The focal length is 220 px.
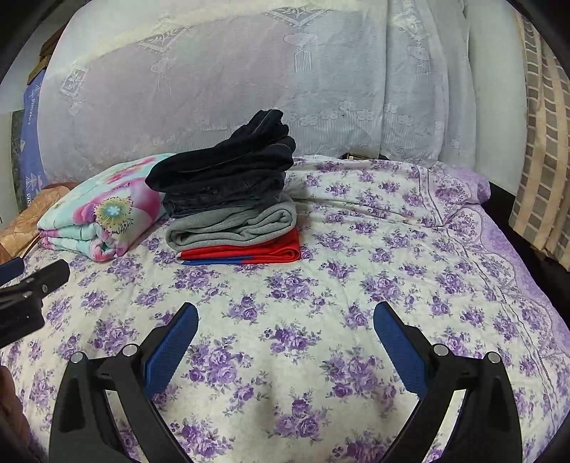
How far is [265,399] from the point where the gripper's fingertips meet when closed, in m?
0.136

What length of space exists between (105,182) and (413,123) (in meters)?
0.942

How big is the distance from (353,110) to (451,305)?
55.3 centimetres

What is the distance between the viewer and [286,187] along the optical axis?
586mm

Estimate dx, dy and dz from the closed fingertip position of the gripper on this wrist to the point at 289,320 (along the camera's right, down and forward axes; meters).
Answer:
(0.004, 0.066, 0.150)

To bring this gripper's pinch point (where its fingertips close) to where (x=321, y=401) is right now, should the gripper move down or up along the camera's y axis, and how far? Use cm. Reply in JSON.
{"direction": "down", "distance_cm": 12.5}

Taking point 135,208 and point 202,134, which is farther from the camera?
point 202,134

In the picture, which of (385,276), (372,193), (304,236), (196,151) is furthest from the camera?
(372,193)

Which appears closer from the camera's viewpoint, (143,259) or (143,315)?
(143,315)

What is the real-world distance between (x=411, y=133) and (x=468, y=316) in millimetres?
562

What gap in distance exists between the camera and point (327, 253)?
16.25 inches

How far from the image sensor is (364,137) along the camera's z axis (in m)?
0.568

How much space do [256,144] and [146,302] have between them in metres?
0.302

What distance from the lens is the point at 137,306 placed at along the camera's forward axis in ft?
0.900

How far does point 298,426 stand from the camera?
0.515 feet

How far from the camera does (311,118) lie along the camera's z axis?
0.563 m

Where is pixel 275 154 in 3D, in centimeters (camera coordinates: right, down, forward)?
(-1.5, -13.5, 31.7)

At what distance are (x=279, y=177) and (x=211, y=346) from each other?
0.884 feet

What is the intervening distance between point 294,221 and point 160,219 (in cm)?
35.9

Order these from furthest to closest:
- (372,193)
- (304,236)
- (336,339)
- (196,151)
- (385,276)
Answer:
1. (372,193)
2. (304,236)
3. (385,276)
4. (196,151)
5. (336,339)

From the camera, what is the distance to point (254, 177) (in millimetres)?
332

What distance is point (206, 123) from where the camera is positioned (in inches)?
23.66

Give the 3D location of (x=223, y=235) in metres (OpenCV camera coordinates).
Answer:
(-0.108, -0.013, 0.374)

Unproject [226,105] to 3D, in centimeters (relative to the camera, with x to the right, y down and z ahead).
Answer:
(-18.4, -42.7, 57.2)

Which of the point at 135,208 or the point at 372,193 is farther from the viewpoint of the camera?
the point at 372,193

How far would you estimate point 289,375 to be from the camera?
0.208 meters

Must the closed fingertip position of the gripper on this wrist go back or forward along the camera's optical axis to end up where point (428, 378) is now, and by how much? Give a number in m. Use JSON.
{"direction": "back", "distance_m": 0.074}
